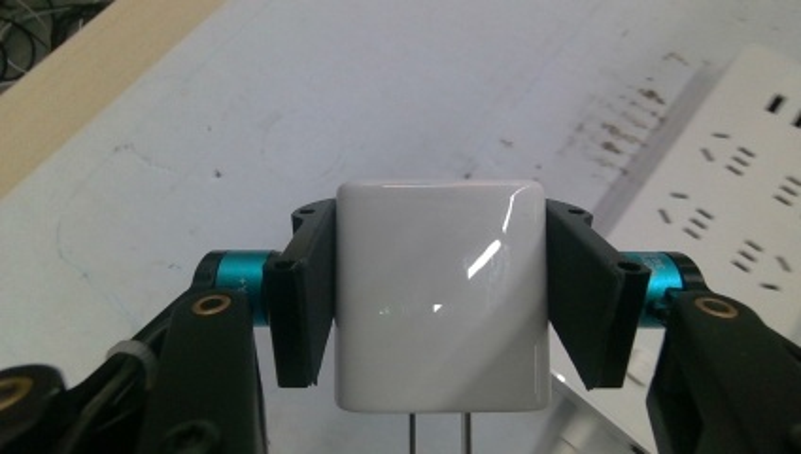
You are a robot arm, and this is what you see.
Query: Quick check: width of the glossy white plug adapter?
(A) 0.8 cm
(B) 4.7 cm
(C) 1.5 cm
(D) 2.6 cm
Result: (B) 4.7 cm
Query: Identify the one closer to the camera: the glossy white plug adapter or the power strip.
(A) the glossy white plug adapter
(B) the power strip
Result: (A) the glossy white plug adapter
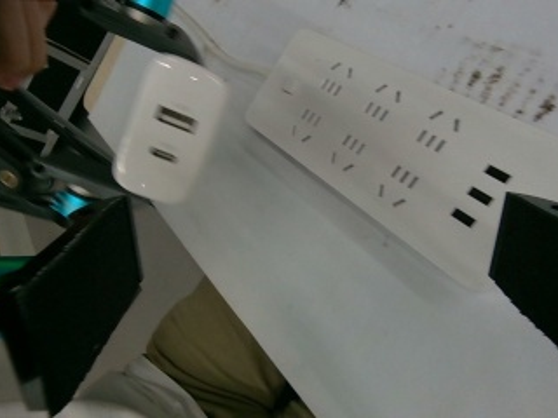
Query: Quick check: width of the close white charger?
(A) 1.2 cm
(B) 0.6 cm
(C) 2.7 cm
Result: (C) 2.7 cm
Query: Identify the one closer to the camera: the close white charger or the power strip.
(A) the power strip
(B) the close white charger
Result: (B) the close white charger
